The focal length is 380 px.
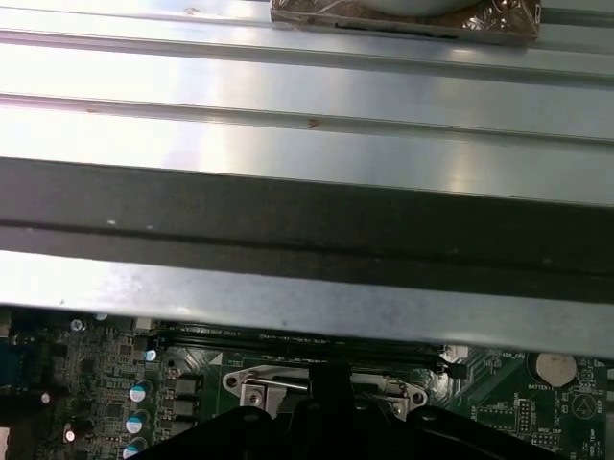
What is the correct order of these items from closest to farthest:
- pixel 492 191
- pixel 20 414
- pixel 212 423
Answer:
pixel 212 423 → pixel 20 414 → pixel 492 191

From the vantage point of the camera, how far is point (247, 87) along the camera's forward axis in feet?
0.756

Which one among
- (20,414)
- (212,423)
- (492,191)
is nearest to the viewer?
(212,423)

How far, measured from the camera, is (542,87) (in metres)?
0.232

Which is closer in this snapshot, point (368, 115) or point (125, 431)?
point (125, 431)

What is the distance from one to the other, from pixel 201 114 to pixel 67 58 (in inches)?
3.51

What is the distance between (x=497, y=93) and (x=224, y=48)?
0.169 m

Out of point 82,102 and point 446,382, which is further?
point 82,102

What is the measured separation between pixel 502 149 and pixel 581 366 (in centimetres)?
12.6

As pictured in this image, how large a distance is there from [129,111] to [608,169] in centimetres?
28.9

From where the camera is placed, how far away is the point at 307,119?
0.232 metres

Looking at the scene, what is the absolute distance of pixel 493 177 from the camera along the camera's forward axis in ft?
0.734

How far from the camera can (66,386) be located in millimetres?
192

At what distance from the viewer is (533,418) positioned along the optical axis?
0.624 feet

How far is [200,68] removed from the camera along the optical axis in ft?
0.757

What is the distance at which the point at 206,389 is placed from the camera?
0.192 metres

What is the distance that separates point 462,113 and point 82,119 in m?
0.230

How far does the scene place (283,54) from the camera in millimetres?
232

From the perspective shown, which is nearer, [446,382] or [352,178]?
[446,382]

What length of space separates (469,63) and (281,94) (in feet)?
0.383

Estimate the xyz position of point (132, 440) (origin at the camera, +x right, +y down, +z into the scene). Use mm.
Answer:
(-86, 103, 189)

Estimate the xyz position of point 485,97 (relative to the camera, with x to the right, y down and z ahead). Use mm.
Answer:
(111, -84, 231)

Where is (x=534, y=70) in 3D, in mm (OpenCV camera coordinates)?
(142, -101, 232)
